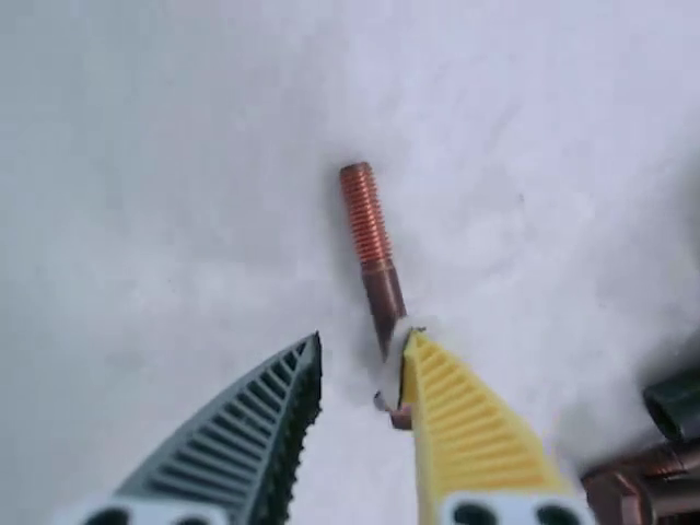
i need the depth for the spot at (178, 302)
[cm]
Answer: about 15.0 centimetres
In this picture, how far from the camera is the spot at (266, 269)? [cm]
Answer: about 15.1 centimetres
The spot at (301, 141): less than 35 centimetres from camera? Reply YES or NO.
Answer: YES
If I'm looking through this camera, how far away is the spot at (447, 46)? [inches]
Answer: about 5.8 inches
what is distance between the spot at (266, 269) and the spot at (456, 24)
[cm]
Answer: about 9.3 centimetres
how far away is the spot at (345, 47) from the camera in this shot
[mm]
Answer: about 145 millimetres
